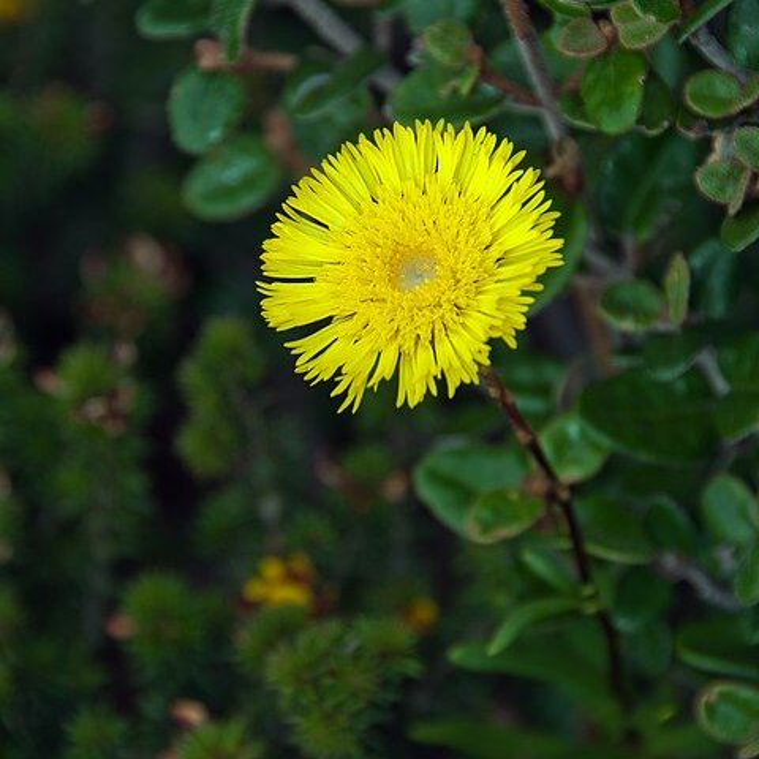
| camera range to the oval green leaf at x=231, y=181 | 403 mm |
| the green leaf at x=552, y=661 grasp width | 11 mm |
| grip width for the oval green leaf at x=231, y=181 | 13 mm |
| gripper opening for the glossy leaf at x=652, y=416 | 12 mm |
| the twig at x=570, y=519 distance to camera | 330 mm |
